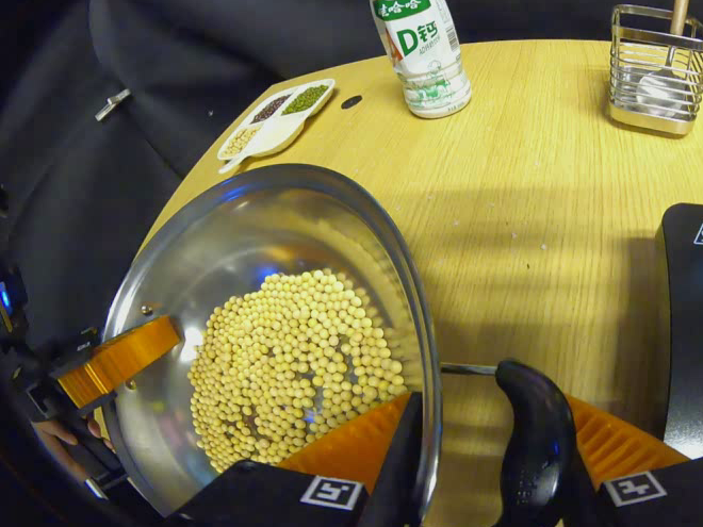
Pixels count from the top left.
Q1. How far does the camera sit from the wooden table at 520,211? Measure in mm. Answer in a sentence.
A1. The camera depth at the wooden table at 520,211 is 193 mm.

Q2. How far do you reckon pixel 483,490 is from the wooden table at 520,211? Measure in mm. Answer in a sentence.
A2. The vector from pixel 483,490 to the wooden table at 520,211 has a length of 185 mm.

Q3. From where this photo was taken, how far away is pixel 485,266? Measure in mm. Tell me briefly.
A3. The distance between the lens and pixel 485,266 is 185 mm.

Q4. Estimate the real-world distance between pixel 534,198 and pixel 484,150. Measure in mm. Tell me briefly.
A4. The 3D distance between pixel 534,198 and pixel 484,150 comes to 71 mm.

Q5. Am I right that pixel 484,150 is closer to the camera than pixel 558,180, or not? (Y/N)
A5. N

Q6. camera distance: pixel 483,490 less than pixel 534,198? (Y/N)
A6. Y

